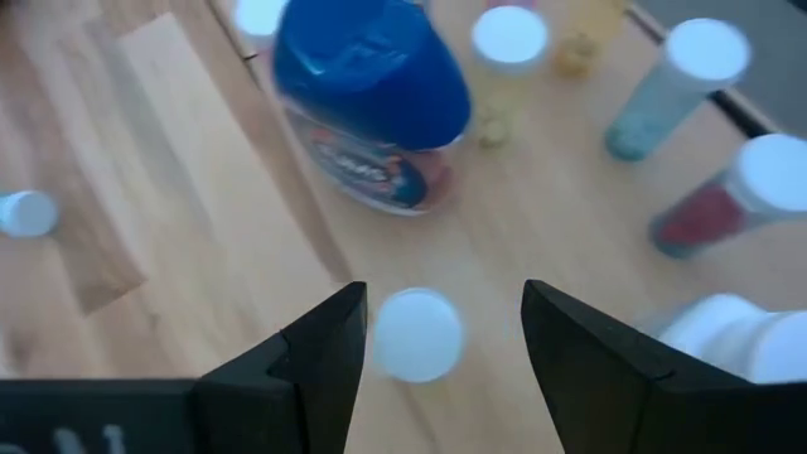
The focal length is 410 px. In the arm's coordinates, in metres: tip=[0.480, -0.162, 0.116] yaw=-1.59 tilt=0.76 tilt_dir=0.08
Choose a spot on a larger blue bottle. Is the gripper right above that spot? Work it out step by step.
Larger blue bottle: at (372, 87)
Going straight down, the gripper lands at: (450, 351)
Offset right in the image ≈ -0.019 m
Offset up in the image ≈ 0.054 m
Image right, in the arm's axes = (cos(yaw), sin(yaw)) = (cos(-1.59), sin(-1.59)) = (-0.019, -1.000)
Image up, in the arm's axes = (-sin(yaw), cos(yaw)) = (1.000, -0.019)
Move = offset right × image right + offset up × image up = -0.019 × (-0.019, -1.000) + 0.054 × (1.000, -0.019) = (0.054, 0.018) m
Goal = tip + move = (0.480, -0.162) + (0.054, 0.018) = (0.534, -0.144) m
Distance to move = √(0.054² + 0.018²) = 0.057 m
Lined up (within 0.02 m)? 0.057 ≥ 0.02, so no
